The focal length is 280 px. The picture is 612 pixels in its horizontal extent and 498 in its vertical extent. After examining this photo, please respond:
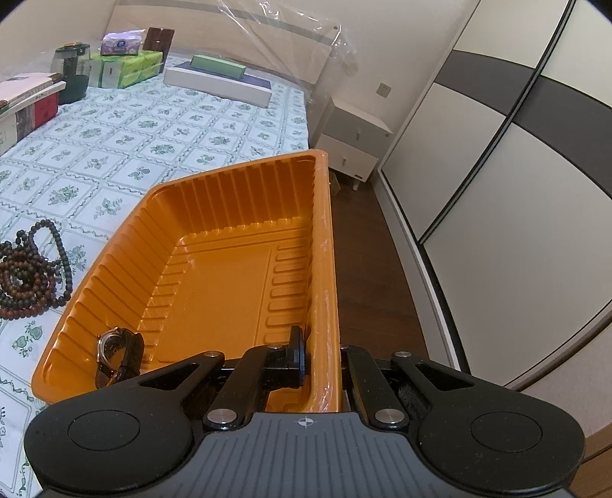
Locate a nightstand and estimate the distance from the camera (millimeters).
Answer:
(356, 149), 1622 millimeters

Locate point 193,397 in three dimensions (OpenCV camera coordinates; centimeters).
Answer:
(-2.9, 3.4, 6.5)

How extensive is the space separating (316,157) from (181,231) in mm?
178

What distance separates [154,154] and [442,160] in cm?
138.9

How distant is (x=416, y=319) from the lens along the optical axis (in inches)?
48.13

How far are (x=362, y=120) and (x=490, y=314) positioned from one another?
1252 mm

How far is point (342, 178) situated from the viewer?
1821mm

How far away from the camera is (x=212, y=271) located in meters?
0.241

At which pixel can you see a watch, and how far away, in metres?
[118, 352], 0.165 metres

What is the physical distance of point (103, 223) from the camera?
0.279 metres

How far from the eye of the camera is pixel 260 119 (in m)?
0.700

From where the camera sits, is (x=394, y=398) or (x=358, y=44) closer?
(x=394, y=398)

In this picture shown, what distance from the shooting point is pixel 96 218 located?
0.918ft

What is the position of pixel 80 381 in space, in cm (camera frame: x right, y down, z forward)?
(-15.3, 7.9, 13.8)

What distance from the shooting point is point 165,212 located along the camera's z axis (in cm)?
29.4

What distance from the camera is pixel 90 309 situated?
16.2cm

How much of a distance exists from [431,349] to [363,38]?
1.821 m

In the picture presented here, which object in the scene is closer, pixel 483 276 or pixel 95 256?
pixel 95 256

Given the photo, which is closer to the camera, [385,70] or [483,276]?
[483,276]
